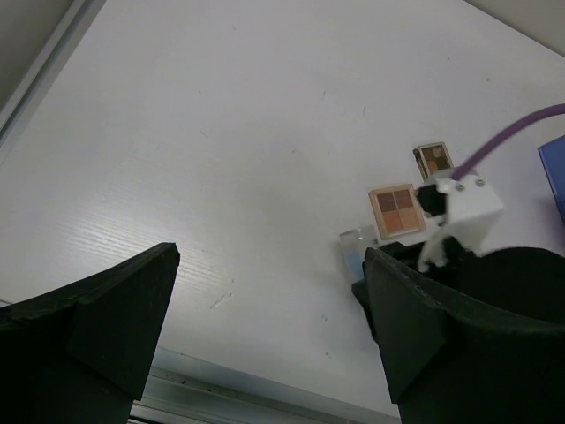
Depth-wise, along the approach, the brown palette located at column 395, row 205 lies in front of the fingers by 0.228 meters.
The brown palette located at column 395, row 205 is positioned to the gripper's right.
